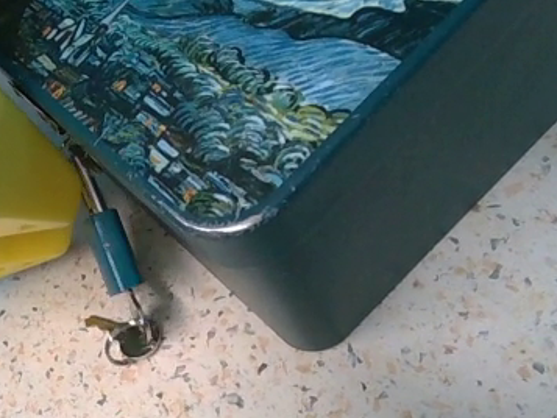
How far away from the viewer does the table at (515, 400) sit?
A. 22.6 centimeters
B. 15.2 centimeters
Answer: B
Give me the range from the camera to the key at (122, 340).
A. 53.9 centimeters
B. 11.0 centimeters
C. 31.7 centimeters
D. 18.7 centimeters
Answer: D
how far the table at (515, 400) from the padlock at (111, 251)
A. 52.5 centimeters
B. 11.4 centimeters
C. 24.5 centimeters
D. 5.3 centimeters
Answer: B
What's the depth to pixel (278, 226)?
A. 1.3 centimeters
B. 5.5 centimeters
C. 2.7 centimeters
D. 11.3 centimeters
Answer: D
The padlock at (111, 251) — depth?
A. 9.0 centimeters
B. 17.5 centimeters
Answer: B
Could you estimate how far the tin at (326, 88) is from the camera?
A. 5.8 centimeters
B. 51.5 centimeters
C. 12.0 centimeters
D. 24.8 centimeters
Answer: C
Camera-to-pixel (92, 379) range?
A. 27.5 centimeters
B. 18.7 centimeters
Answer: B
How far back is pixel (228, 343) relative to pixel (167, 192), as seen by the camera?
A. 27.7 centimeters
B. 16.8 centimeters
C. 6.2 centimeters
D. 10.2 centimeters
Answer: C
